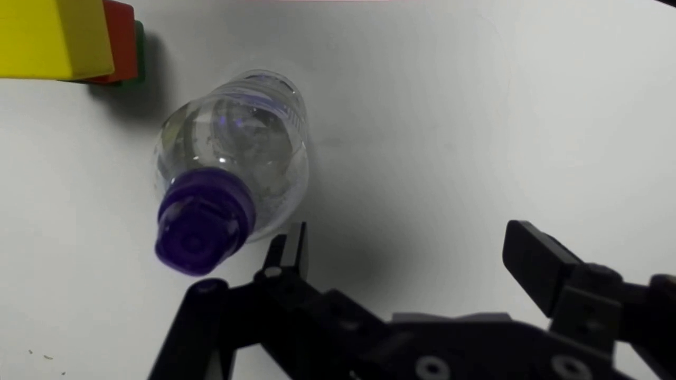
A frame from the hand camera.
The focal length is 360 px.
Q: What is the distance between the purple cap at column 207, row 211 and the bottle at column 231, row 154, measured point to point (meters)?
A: 0.04
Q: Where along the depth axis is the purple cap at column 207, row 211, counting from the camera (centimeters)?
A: 11
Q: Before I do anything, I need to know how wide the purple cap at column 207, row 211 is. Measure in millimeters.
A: 30
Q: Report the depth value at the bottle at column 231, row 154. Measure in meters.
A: 0.15
